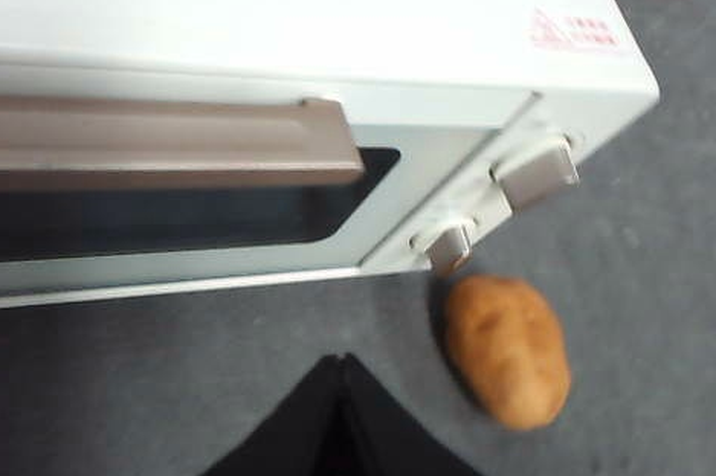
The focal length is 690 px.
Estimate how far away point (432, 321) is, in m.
0.453
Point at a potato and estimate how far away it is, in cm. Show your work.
Pixel: (506, 348)
Opposite edges: (473, 277), (546, 423)
Apparent size = √((546 − 473)² + (423 − 277)²) = 163 px
Real size ≈ 9.5 cm
Distance = focal length × real size ÷ apparent size = 690 × 9.5 ÷ 163 = 40.2 cm
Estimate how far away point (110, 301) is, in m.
0.375
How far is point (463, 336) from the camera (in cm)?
41.3
